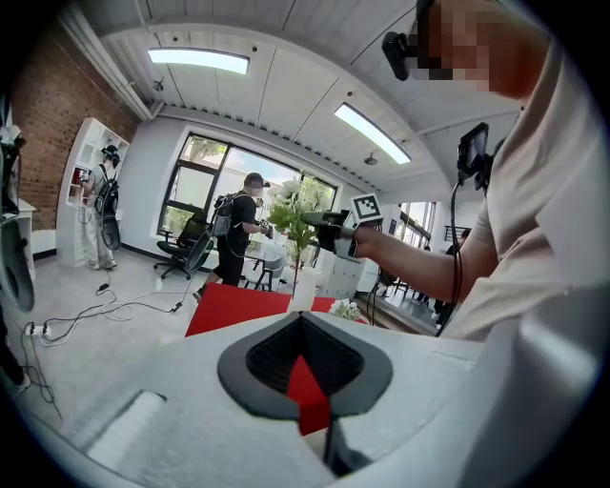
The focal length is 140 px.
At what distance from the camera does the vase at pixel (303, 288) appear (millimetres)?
533 millimetres
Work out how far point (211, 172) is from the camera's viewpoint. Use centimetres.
248.2 centimetres
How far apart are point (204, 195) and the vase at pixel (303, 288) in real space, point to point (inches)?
117.9 inches
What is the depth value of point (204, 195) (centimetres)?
252.0 centimetres
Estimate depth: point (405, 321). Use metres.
2.178 metres
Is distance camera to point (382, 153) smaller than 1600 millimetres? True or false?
false
